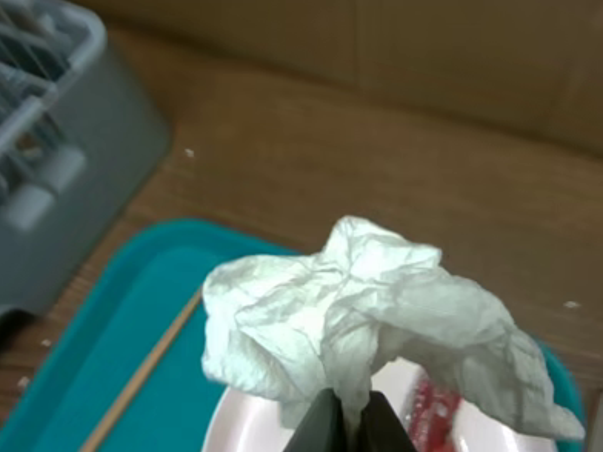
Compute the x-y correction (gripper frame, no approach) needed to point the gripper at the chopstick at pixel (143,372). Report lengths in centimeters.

You'd move 12.4 cm left and 12.8 cm down.

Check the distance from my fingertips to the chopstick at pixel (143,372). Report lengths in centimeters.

The gap is 24.1 cm.

